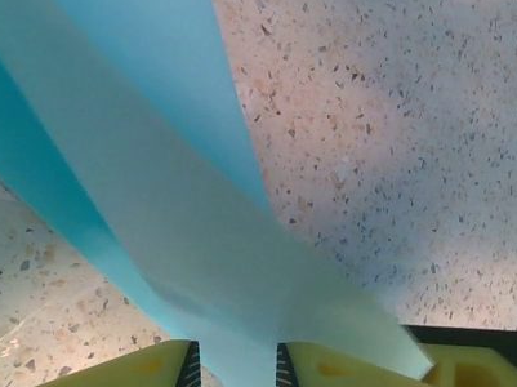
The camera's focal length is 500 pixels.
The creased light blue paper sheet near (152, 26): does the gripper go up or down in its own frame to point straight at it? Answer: up
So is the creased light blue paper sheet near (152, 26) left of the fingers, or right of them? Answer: left
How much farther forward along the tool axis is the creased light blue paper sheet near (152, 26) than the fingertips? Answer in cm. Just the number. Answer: 5.2
